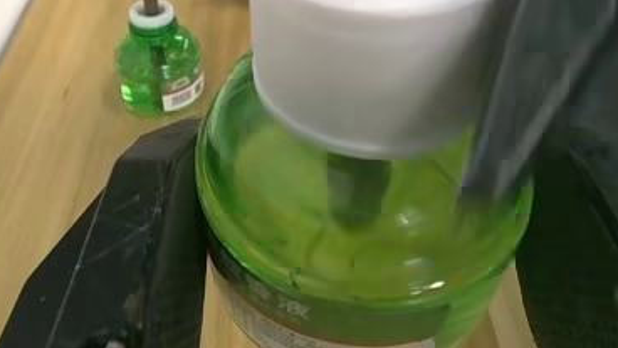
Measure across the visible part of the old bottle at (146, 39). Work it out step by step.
True span: about 3.5 cm
Opposite edges: (120, 44), (190, 33)
Apparent span = sqrt((190 - 120)^2 + (44 - 33)^2) = 71 px
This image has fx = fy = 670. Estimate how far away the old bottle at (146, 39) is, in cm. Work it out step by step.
Distance = focal length * true span / apparent span = 670 * 3.5 / 71 = 33.0 cm
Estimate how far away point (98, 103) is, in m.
0.359
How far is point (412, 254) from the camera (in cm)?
6.9
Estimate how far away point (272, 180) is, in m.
0.071
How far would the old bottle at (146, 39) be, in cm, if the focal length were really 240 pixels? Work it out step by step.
Distance = focal length * true span / apparent span = 240 * 3.5 / 71 = 11.8 cm
